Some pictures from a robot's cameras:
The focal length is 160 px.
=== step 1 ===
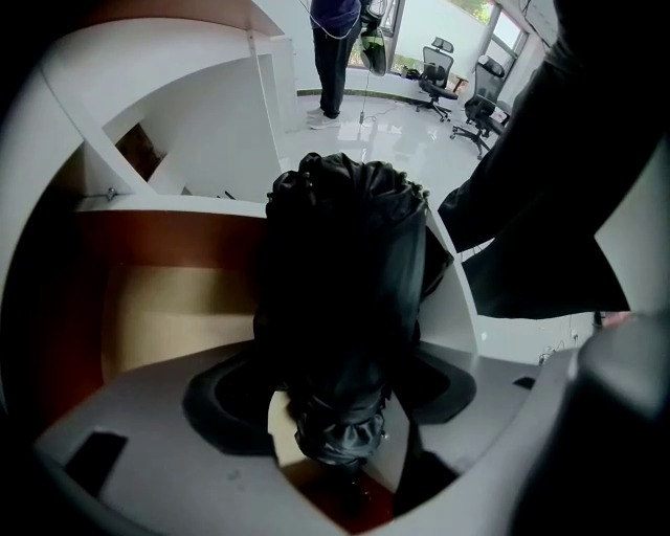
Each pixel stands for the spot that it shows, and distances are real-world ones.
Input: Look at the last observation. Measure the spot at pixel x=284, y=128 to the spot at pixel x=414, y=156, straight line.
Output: approx 1153 millimeters
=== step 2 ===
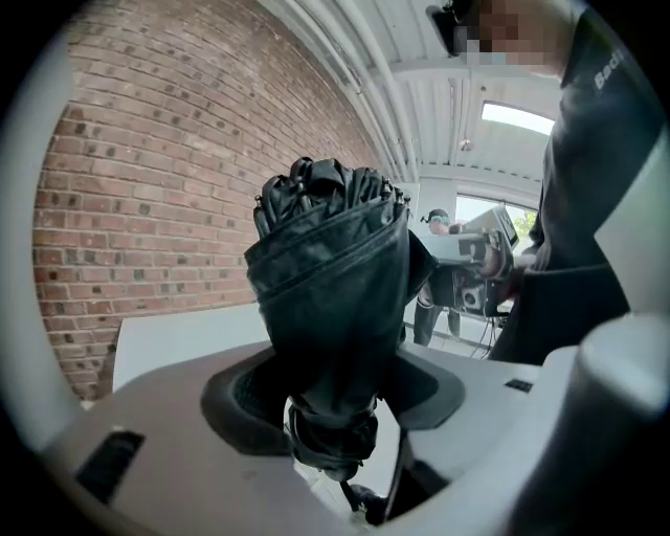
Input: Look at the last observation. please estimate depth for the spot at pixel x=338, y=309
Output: I'd estimate 69 millimeters.
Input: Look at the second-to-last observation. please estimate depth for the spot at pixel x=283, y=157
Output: The camera is 922 millimeters from the spot at pixel x=283, y=157.
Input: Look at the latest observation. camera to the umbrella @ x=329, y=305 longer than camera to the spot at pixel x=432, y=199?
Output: no
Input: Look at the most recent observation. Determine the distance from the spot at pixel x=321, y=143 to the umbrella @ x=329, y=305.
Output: Around 1236 millimeters.
